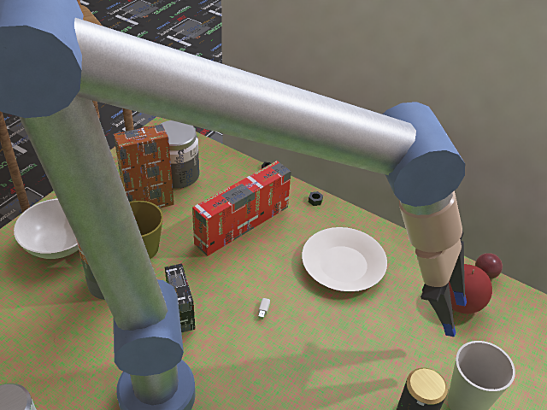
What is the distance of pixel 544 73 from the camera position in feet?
3.840

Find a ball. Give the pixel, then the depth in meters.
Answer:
(490, 265), 1.119 meters

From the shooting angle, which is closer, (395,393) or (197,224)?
(395,393)

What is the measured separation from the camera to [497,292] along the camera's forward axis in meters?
1.129

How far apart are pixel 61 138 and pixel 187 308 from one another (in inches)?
19.05

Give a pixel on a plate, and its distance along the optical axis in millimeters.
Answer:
(344,259), 1163 millimeters

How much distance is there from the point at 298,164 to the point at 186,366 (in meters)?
0.812

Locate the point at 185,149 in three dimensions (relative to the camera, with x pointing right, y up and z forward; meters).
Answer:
(-0.165, 0.105, 1.222)

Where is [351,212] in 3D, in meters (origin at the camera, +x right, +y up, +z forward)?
(0.151, -0.014, 1.258)

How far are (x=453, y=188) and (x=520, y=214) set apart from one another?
698mm

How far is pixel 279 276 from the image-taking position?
1133mm

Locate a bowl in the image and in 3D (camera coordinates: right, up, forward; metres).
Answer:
(45, 231), at (-0.413, -0.047, 1.177)

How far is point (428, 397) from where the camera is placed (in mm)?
825

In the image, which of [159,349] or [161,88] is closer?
[161,88]

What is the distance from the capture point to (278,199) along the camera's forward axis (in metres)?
1.217

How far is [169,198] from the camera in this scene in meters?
1.233

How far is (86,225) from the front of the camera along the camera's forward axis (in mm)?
651

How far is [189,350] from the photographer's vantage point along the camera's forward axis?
1015 millimetres

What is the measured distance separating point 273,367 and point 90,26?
2.052ft

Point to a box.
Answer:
(145, 165)

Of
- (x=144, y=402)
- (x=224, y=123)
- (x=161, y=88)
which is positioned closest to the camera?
(x=161, y=88)
